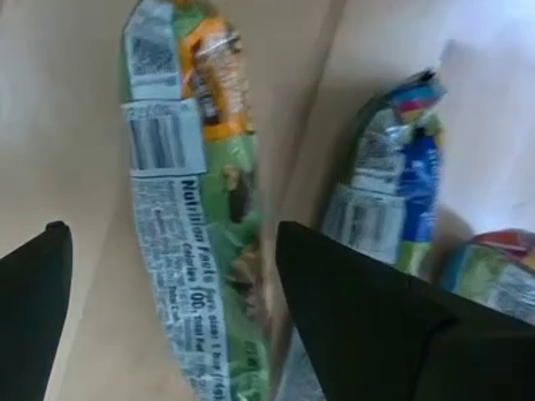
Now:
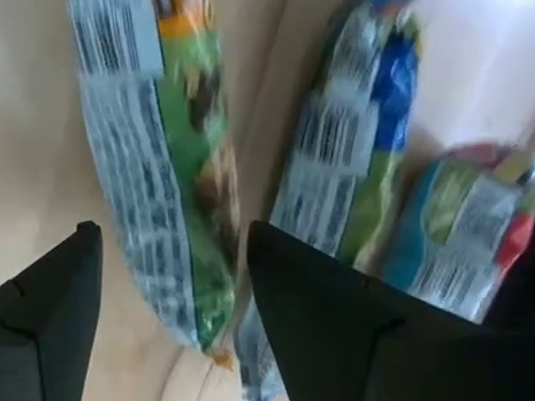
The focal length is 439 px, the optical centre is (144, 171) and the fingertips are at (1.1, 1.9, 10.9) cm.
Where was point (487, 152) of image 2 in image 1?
[515, 239]
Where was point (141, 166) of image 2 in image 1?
[183, 248]
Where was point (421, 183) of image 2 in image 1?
[450, 267]
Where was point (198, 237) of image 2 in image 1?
[234, 317]
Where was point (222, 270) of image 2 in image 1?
[257, 348]
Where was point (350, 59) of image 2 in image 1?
[375, 154]
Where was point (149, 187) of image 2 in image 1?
[190, 268]
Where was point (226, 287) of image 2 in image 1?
[261, 365]
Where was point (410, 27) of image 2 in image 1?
[433, 125]
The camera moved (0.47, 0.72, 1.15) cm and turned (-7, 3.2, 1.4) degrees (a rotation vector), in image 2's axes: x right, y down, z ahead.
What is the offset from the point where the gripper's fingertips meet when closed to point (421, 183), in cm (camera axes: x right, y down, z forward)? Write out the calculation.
Match in image 1: (450, 267)
Lens distortion: small
With the camera's turn undone = (450, 267) rotated by (7, -3.2, -1.4) degrees = (411, 203)
Shift in y = 203 - 183 = 20 px
Pixels from centre = 203 - 171 = 32 px
Depth = (focal length · move down - pixels from centre · move ahead) / shift = (439 · 0.72 - 32 · 1.15) / 20 = (316.08 - 36.8) / 20 = 279.28 / 20 = 14.0 cm
Right of the camera = (x - centre x) · depth / focal length = (421 - 144) · 14.0 / 439 = 8.8 cm
Down from the camera = (y - centre y) · depth / focal length = (183 - 171) · 14.0 / 439 = 0.4 cm
From the fingertips = (right, down, depth) - fingertips = (8.8, 0.4, 14.0) - (1.1, 1.9, 10.9) = (7.7, -1.5, 3.1) cm
Between the fingers? no
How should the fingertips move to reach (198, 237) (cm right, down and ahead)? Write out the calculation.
Match in image 1: (234, 317)
Lens distortion: small
With the camera's turn undone = (234, 317) rotated by (7, -3.2, -1.4) degrees = (209, 257)
Shift in y = 257 - 237 = 20 px
Pixels from centre = 257 - 171 = 86 px
Depth = (focal length · move down - pixels from centre · move ahead) / shift = (439 · 0.72 - 86 · 1.15) / 20 = (316.08 - 98.9) / 20 = 217.18 / 20 = 10.9 cm
Right of the camera = (x - centre x) · depth / focal length = (198 - 144) · 10.9 / 439 = 1.3 cm
Down from the camera = (y - centre y) · depth / focal length = (237 - 171) · 10.9 / 439 = 1.6 cm
From the fingertips = (right, down, depth) - fingertips = (1.3, 1.6, 10.9) - (1.1, 1.9, 10.9) = (0.2, -0.3, 0.0) cm
Between the fingers? yes
